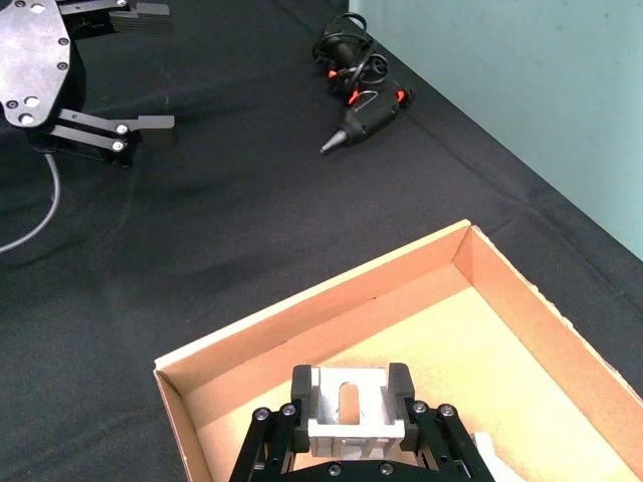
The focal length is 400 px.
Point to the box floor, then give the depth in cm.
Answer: (422,331), 24.7 centimetres
